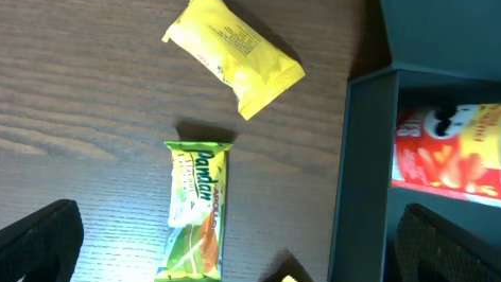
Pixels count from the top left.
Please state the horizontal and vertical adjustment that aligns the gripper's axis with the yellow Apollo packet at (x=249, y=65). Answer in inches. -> Right: 0.4 inches / down: 1.0 inches.
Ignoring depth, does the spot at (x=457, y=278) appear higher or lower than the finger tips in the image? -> Lower.
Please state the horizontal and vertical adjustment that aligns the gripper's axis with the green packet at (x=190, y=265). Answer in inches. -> Left: 1.4 inches / down: 6.5 inches.
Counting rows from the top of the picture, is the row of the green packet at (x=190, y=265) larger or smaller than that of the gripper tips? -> Larger.
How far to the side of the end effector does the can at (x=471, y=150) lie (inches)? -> Right: 5.7 inches.
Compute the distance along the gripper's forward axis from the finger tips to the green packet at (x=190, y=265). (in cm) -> Approximately 11.3 centimeters.
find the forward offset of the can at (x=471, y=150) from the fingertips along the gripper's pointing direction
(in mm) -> Approximately 105 millimeters.
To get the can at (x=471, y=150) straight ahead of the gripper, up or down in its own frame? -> Down.
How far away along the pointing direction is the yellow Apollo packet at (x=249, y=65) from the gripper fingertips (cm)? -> Approximately 18.8 centimeters.
